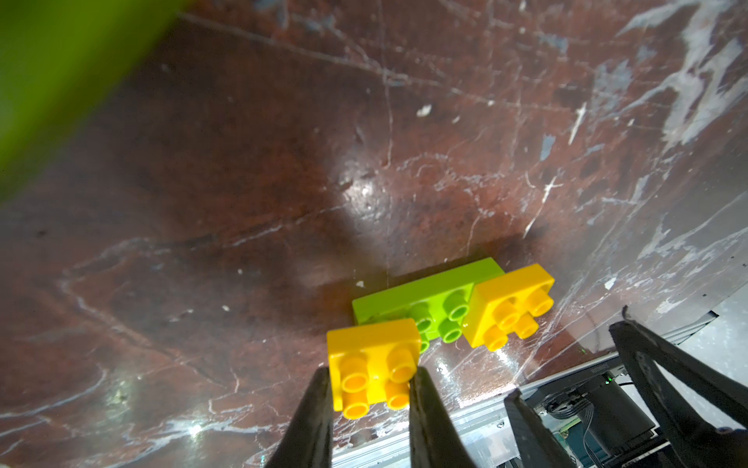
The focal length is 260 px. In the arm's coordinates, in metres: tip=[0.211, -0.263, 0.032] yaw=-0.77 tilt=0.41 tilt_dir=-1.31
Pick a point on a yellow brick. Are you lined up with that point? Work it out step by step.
Yellow brick: pixel (374, 360)
Spot straight below the gripper: (354, 326)
Error right in the picture ≈ 0.000 m
Error up in the picture ≈ 0.016 m, ignoring height (the point only appears below the landing spot because of the viewpoint)
Picture right, in the arm's axes = (cos(yaw), sin(yaw)) = (cos(-0.77), sin(-0.77)) = (0.718, -0.696)
Picture up, in the arm's axes = (-sin(yaw), cos(yaw)) = (0.696, 0.718)
Move = error right × picture right + error up × picture up = 0.000 × (0.718, -0.696) + 0.016 × (0.696, 0.718) = (0.011, 0.011) m
New position = tip + move = (0.211, -0.263) + (0.011, 0.011) = (0.222, -0.252) m
Length of the move = √(0.011² + 0.011²) = 0.016 m
Lined up (within 0.02 m)? 0.016 < 0.02, so yes
